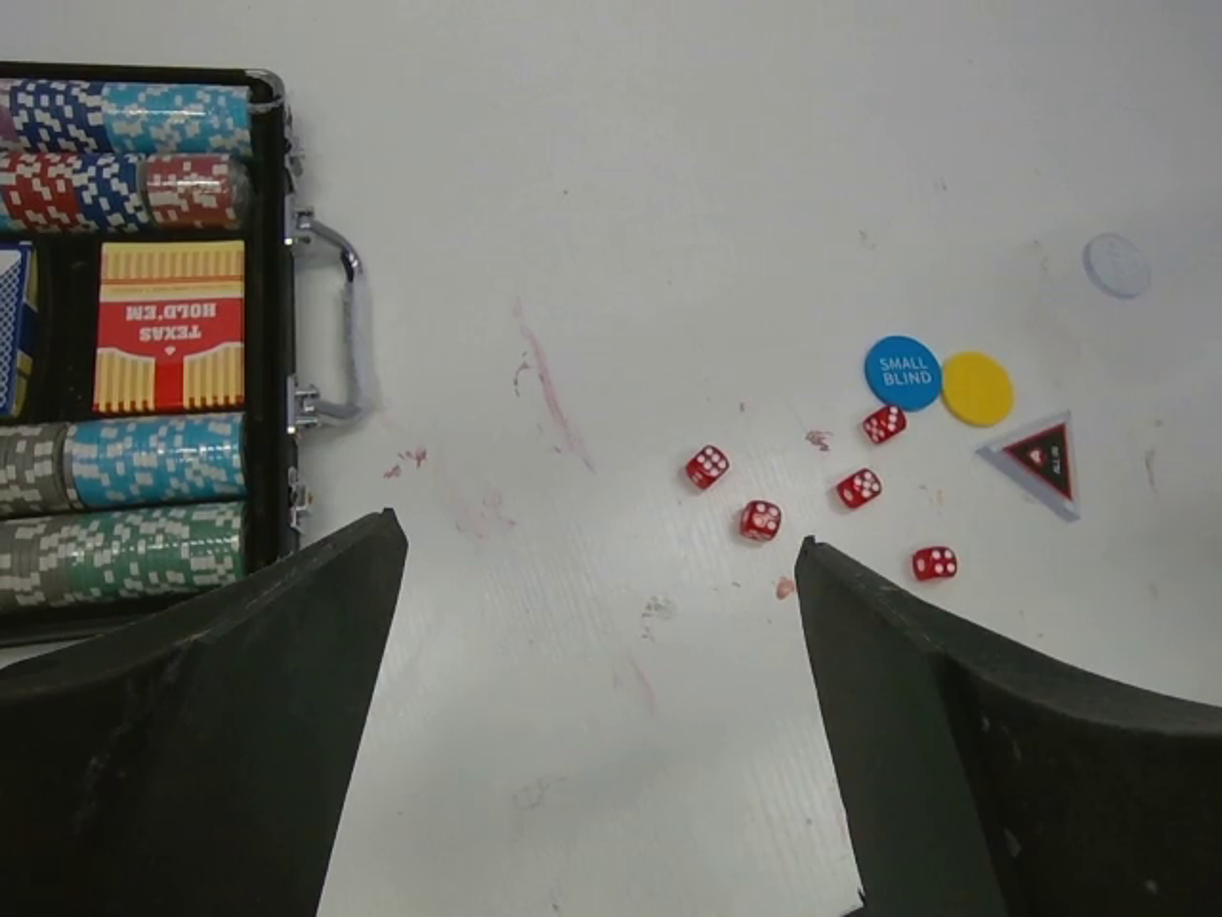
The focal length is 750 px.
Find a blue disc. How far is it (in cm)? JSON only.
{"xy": [902, 367], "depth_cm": 46.3}
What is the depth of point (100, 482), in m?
0.32
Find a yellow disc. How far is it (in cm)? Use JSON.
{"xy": [978, 392], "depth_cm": 46.9}
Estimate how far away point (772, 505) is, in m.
0.41
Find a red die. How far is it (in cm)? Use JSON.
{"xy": [760, 516], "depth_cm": 40.3}
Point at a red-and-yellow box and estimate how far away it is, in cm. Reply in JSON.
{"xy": [172, 300], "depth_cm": 36.5}
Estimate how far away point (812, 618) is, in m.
0.14
